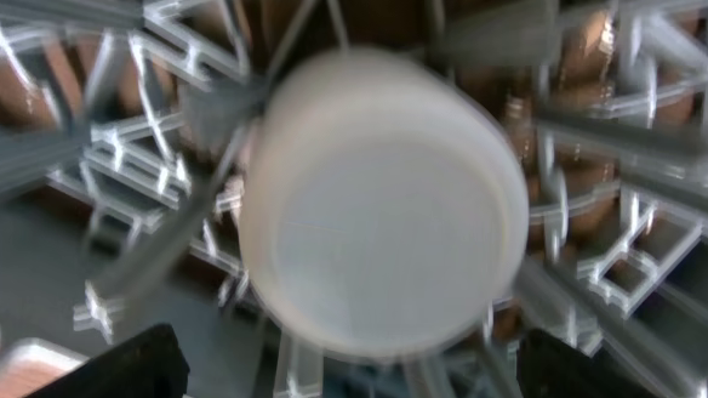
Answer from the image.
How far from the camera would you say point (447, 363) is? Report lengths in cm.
About 20.2 cm.

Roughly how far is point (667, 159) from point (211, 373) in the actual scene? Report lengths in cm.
I get 16.8 cm.

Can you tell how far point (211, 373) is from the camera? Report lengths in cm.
Around 15.5 cm.

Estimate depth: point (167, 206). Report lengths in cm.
Approximately 16.9 cm.

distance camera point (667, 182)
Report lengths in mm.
159 mm.

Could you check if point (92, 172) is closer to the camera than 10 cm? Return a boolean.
False

